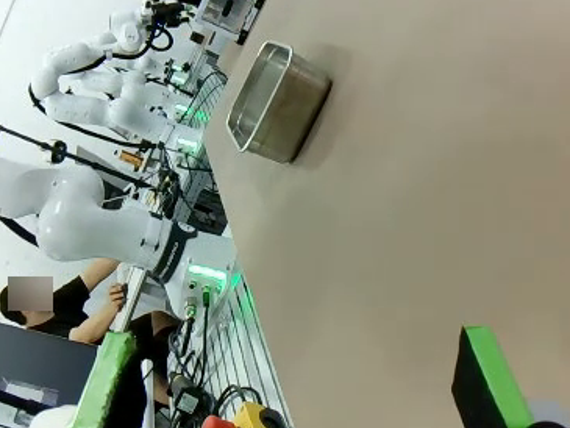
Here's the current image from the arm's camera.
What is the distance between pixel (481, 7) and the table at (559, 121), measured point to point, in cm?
14.9
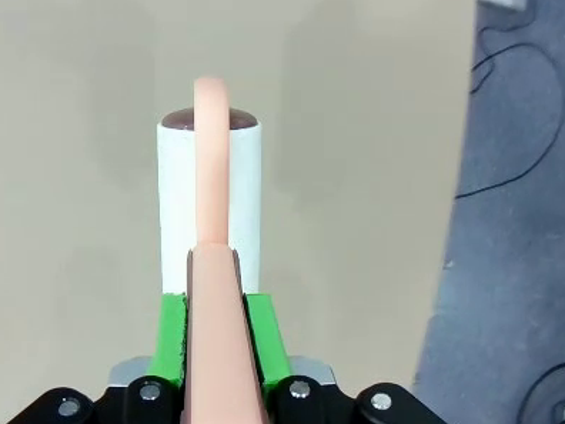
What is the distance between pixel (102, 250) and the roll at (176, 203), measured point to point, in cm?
22.2
